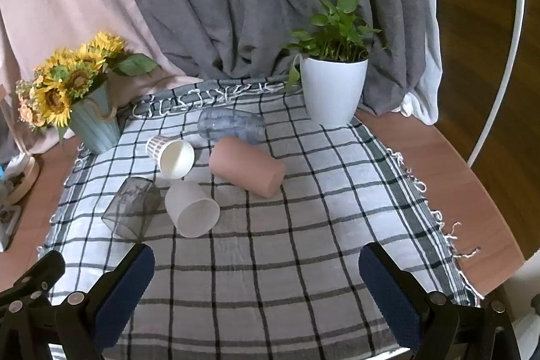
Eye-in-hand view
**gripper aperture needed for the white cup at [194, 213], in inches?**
Close to 3.3 inches.

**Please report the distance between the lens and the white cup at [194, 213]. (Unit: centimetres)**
It's about 34.2 centimetres away.

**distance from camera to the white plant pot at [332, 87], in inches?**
Somewhere near 17.2 inches.

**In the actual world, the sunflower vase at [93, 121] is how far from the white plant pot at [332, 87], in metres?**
Roughly 0.512 metres in a straight line.

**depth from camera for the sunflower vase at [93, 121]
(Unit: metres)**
It's about 0.469 metres away.

